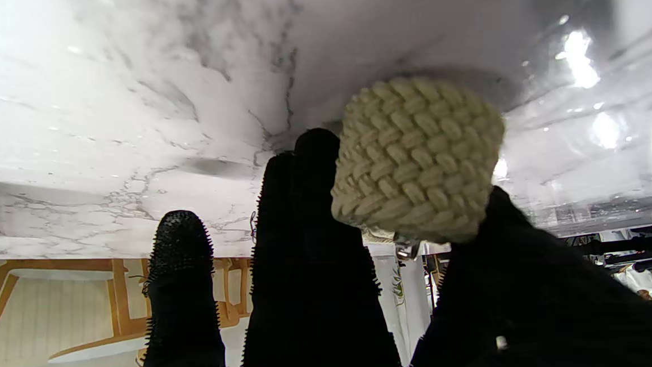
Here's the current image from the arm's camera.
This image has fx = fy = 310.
need width of the roll 4.0 cm.
